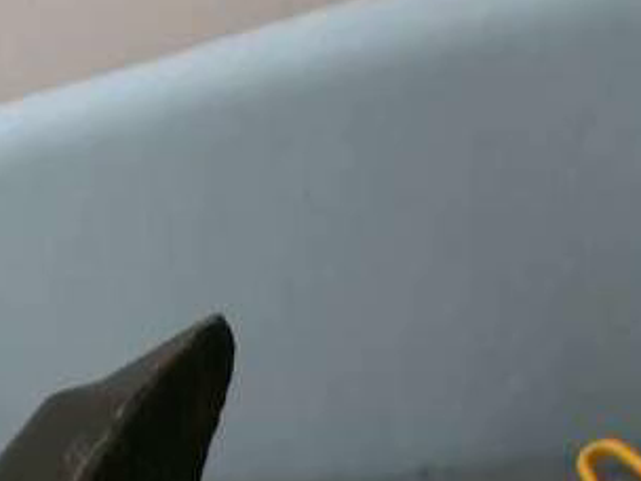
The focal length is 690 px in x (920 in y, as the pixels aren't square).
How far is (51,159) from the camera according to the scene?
0.787m

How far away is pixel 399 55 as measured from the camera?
59.8 cm

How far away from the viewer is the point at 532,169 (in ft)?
1.871

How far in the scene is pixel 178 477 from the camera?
110mm

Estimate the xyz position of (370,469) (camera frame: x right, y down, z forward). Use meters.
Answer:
(0.054, 0.183, 0.723)

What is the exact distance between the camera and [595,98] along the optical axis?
1.752 feet

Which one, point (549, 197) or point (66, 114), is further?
point (66, 114)

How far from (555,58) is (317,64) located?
0.690 ft

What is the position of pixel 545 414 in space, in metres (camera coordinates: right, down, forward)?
(0.214, 0.123, 0.620)

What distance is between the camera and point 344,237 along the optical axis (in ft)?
2.181

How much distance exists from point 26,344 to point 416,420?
1.571 feet

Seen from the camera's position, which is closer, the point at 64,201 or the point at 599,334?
the point at 599,334

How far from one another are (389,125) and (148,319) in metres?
0.332

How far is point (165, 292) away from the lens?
2.531ft

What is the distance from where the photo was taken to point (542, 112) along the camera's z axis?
21.89 inches

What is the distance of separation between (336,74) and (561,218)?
0.219 metres

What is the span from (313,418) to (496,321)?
8.87 inches

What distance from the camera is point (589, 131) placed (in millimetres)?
542

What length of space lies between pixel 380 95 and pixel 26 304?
1.581 feet

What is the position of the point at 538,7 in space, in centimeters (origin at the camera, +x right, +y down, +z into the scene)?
(17.5, -14.0, 54.0)
